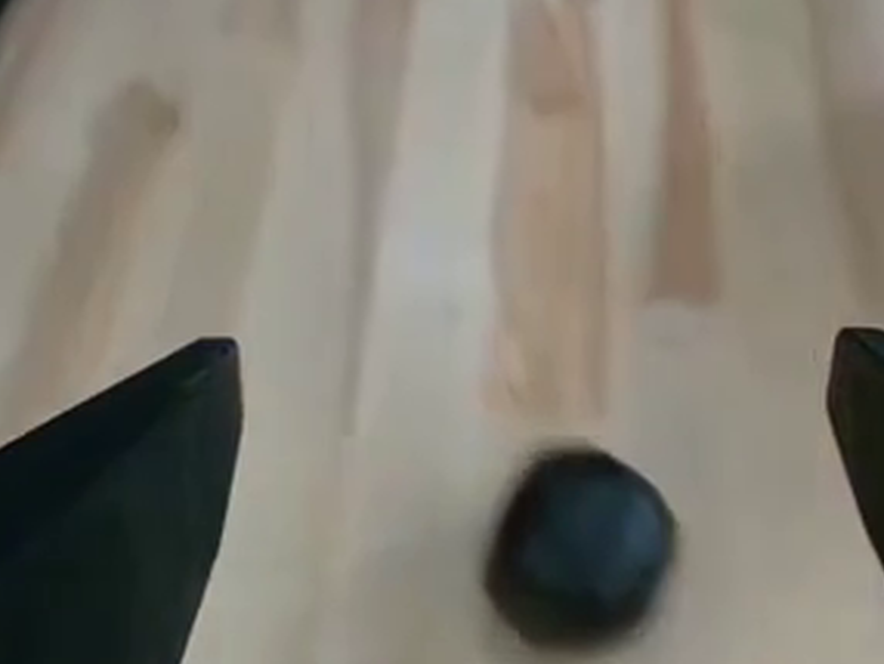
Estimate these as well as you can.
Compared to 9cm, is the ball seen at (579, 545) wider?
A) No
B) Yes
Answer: A) No
